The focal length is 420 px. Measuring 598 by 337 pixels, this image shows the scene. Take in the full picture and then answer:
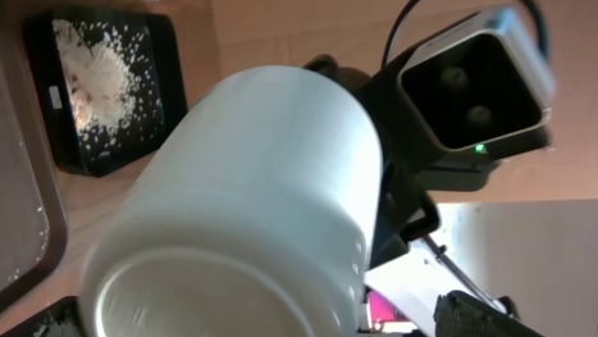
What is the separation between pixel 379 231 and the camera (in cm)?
16.4

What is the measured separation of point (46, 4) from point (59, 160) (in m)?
0.170

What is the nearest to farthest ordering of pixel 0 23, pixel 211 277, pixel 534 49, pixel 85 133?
pixel 211 277 → pixel 534 49 → pixel 0 23 → pixel 85 133

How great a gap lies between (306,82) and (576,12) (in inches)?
34.06

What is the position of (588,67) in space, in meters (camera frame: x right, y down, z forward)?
(0.532, -0.187, 0.816)

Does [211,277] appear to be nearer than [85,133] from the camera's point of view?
Yes

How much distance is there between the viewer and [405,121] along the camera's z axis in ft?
0.607

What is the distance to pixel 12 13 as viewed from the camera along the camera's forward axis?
37.5cm

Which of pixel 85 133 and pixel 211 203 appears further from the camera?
pixel 85 133

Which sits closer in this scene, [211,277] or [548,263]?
[211,277]

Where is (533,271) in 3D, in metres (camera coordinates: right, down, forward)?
(1.861, 0.820, 3.497)

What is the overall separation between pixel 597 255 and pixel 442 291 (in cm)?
375.3

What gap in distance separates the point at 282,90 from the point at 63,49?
1.400 feet

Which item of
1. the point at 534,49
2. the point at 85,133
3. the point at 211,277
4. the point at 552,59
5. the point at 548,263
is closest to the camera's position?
the point at 211,277

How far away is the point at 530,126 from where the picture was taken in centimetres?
15.9

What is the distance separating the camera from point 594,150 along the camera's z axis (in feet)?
2.825

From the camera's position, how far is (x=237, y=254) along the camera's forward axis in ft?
0.236

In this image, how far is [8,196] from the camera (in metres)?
0.364

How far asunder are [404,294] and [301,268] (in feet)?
0.930

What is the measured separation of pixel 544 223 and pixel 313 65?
12.292 feet

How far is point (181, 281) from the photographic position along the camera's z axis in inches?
2.97

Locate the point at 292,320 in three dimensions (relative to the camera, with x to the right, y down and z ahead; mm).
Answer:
(-1, 28, 76)

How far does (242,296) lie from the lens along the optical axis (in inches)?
2.98
